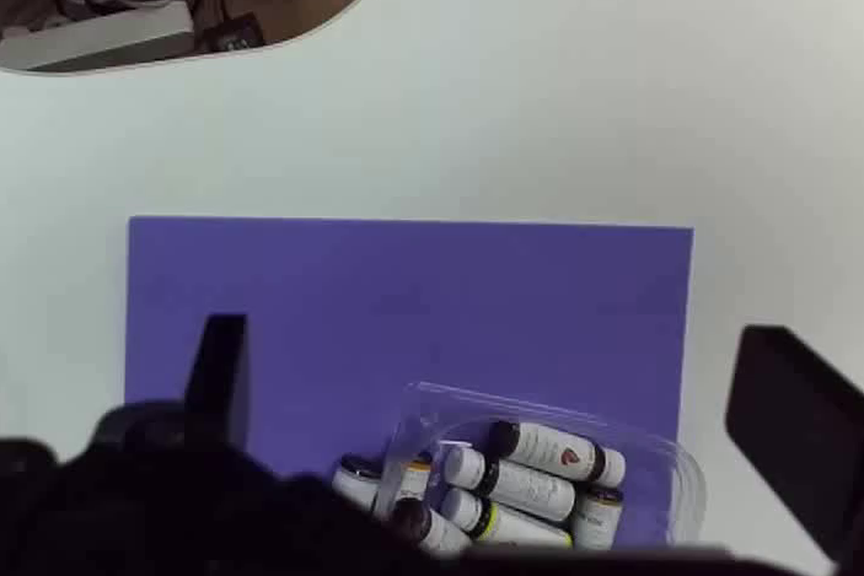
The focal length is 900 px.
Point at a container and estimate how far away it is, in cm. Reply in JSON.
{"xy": [450, 415], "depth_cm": 50.8}
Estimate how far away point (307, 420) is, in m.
0.489
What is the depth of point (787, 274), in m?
0.552
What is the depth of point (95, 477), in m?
0.114
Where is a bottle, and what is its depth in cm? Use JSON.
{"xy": [499, 480], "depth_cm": 49.6}
